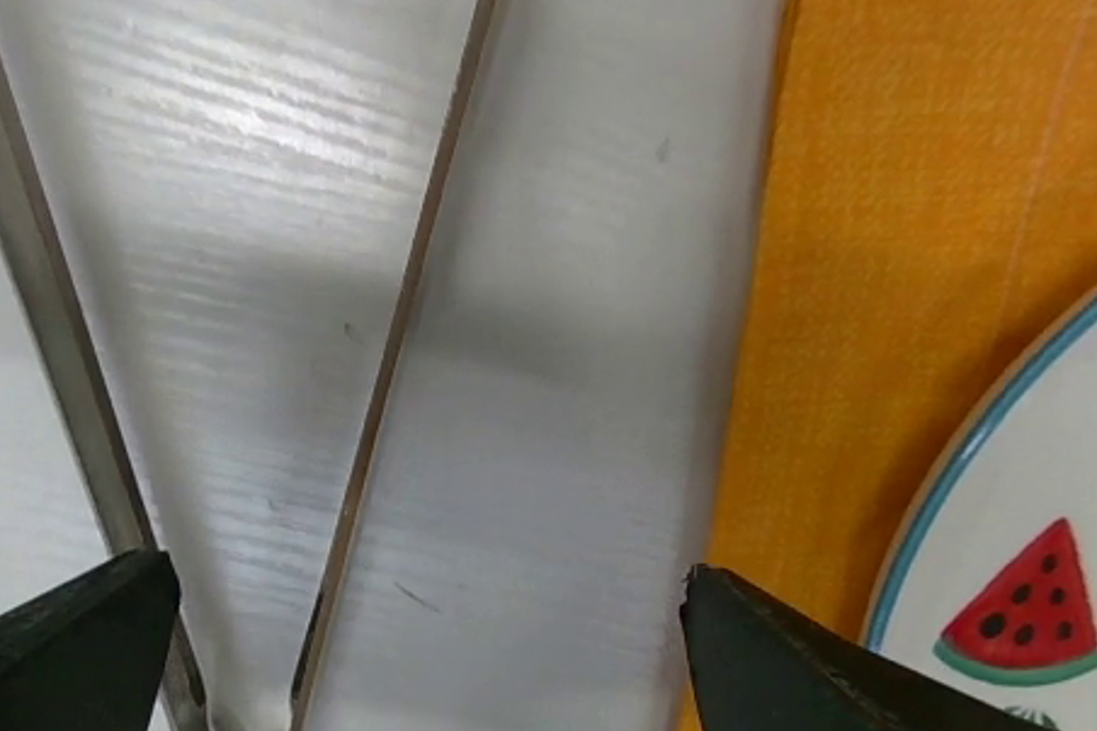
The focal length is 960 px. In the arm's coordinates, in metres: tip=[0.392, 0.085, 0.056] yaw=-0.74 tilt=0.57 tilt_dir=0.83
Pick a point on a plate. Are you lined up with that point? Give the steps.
Plate: pixel (1061, 564)
Spot straight below the gripper: (431, 493)
Offset right in the picture ≈ 0.122 m
Offset up in the picture ≈ -0.009 m
Picture right, in the arm's axes = (cos(yaw), sin(yaw)) = (cos(-0.74), sin(-0.74)) = (0.738, -0.674)
Picture up, in the arm's axes = (-sin(yaw), cos(yaw)) = (0.674, 0.738)
Move = offset right × picture right + offset up × picture up = 0.122 × (0.738, -0.674) + (-0.009) × (0.674, 0.738) = (0.084, -0.089) m
New position = tip + move = (0.392, 0.085) + (0.084, -0.089) = (0.476, -0.004) m
Distance to move = √(0.084² + (-0.089)²) = 0.122 m
Lined up (within 0.02 m)? 0.122 ≥ 0.02, so no
